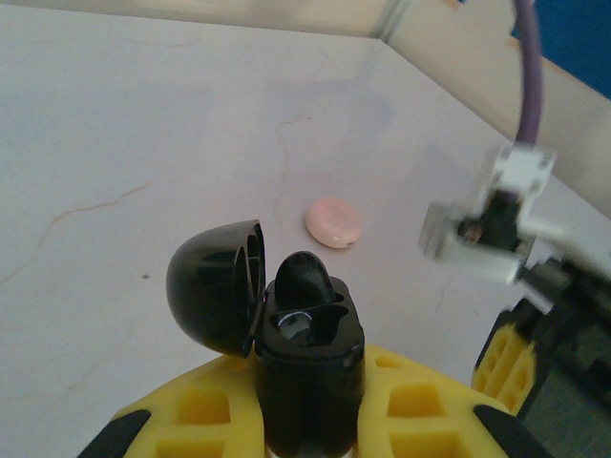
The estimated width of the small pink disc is 4.7 cm.
